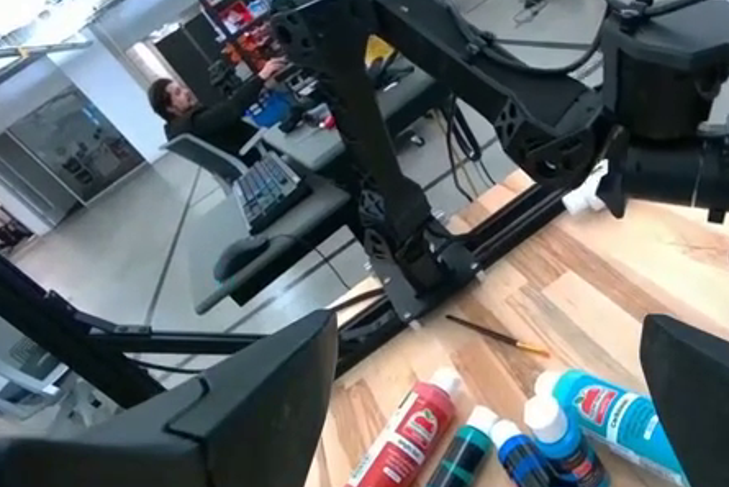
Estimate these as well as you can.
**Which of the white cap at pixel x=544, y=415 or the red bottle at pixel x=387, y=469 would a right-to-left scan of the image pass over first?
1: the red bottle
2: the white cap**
2

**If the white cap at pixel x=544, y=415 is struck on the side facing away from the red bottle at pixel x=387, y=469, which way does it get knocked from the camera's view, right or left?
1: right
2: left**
2

